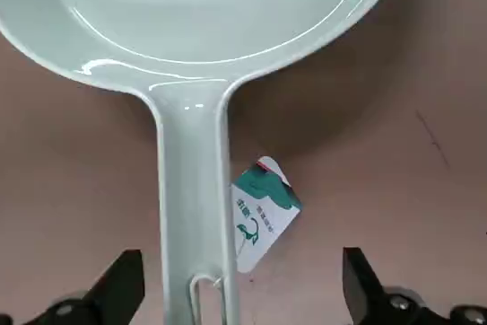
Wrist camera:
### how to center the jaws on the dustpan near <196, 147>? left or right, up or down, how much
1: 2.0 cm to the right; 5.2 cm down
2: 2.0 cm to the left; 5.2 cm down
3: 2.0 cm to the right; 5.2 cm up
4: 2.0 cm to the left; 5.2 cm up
4: 2.0 cm to the left; 5.2 cm up

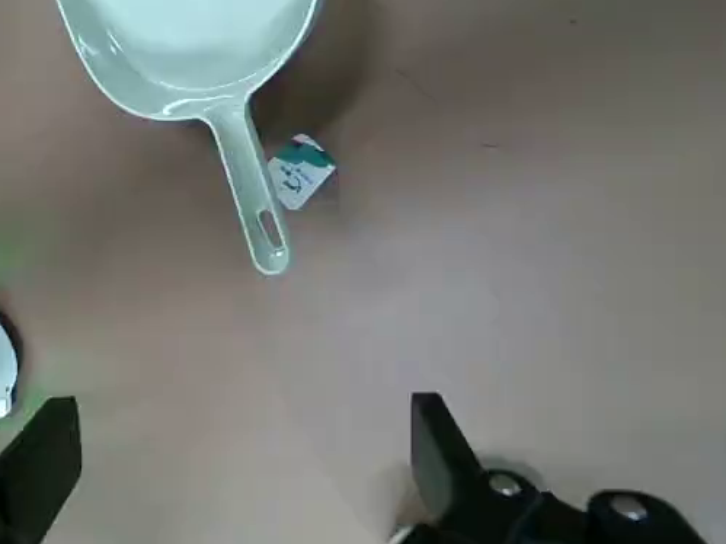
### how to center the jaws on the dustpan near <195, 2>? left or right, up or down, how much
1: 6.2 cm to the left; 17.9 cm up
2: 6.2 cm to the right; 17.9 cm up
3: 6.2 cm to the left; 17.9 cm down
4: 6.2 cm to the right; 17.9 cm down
1: 6.2 cm to the left; 17.9 cm up

